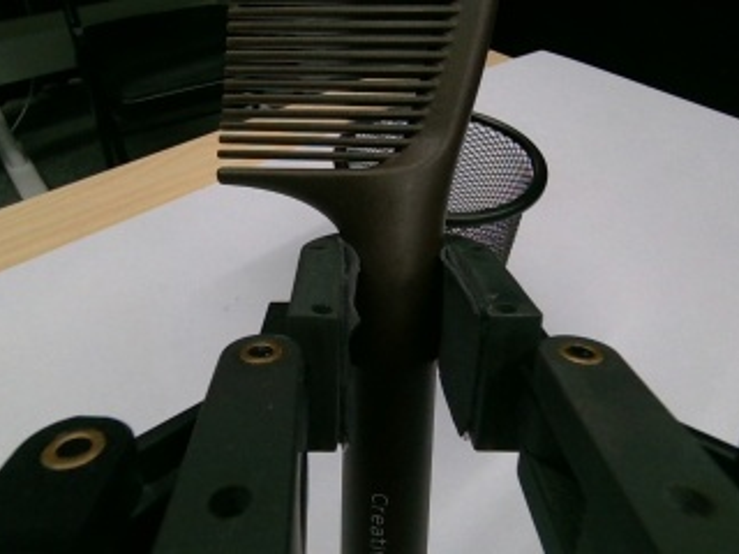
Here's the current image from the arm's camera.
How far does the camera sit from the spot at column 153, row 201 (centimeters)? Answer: 37.2 centimeters
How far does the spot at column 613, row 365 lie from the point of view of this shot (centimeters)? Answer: 7.0 centimeters
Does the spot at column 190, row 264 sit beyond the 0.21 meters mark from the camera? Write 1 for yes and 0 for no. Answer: 1
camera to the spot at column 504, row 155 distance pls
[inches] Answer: 9.3 inches
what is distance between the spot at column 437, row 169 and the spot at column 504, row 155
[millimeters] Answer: 153 millimeters
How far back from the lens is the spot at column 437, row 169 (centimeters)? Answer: 9.8 centimeters
